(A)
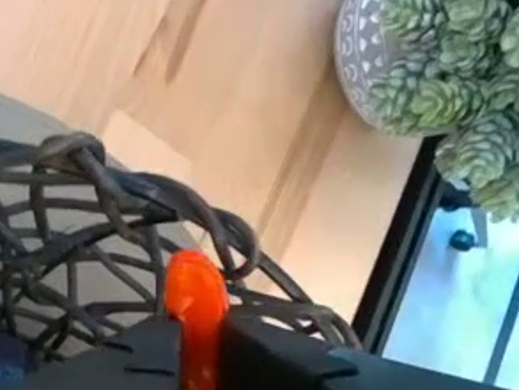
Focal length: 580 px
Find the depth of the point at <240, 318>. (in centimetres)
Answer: approximately 9.4 centimeters
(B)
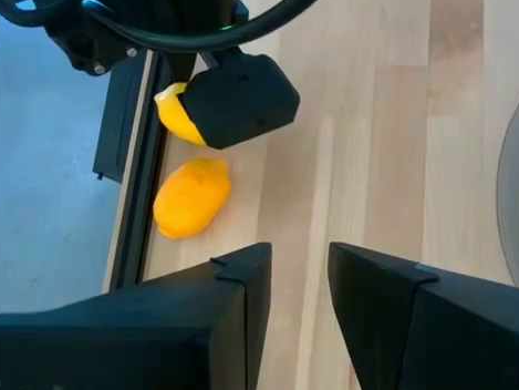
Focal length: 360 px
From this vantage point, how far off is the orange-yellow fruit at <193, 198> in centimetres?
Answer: approximately 29.5 centimeters
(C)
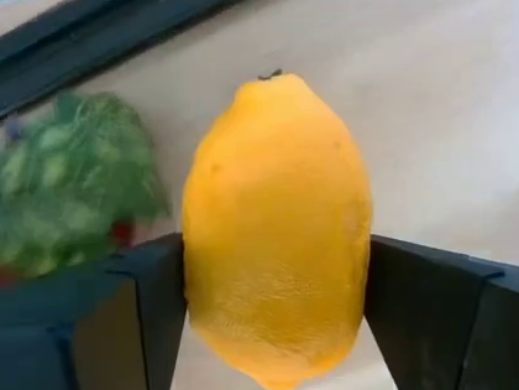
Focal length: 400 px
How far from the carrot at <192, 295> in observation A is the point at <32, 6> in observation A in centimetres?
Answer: approximately 17.5 centimeters
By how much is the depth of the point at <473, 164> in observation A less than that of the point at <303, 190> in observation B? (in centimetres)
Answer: 4.8 centimeters
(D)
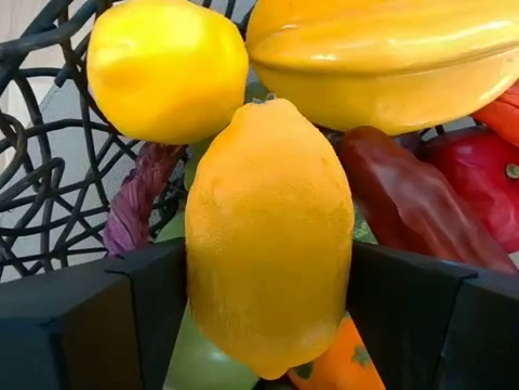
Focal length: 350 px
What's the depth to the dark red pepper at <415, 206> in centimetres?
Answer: approximately 14.0 centimeters
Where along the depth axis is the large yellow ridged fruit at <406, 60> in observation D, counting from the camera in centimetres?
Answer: approximately 11.1 centimeters
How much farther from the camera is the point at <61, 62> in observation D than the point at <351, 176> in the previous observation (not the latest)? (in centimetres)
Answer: 11.4 centimeters
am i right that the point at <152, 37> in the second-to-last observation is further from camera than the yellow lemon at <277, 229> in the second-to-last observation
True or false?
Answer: true
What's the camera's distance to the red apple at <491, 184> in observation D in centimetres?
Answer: approximately 16.2 centimeters
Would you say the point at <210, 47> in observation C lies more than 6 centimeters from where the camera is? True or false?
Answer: true
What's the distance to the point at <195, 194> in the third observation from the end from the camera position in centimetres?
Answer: approximately 29.6 centimeters
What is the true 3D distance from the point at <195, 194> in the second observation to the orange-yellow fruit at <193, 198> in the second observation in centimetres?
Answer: approximately 0.4 centimeters
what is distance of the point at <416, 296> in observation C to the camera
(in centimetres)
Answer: approximately 8.6 centimeters
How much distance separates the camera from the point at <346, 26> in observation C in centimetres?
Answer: approximately 13.4 centimeters
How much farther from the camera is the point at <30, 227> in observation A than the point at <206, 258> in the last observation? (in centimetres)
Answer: 6.9 centimeters
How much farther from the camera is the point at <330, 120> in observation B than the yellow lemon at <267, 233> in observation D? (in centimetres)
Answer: 24.3 centimeters
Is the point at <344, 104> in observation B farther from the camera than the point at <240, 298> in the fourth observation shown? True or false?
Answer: true
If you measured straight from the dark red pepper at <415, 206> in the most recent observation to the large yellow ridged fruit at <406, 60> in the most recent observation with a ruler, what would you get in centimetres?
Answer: approximately 5.7 centimeters
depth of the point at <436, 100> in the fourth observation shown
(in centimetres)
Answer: approximately 13.1 centimeters
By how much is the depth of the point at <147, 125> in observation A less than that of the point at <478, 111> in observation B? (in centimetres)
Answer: 4.9 centimeters
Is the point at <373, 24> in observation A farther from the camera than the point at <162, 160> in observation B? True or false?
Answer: false
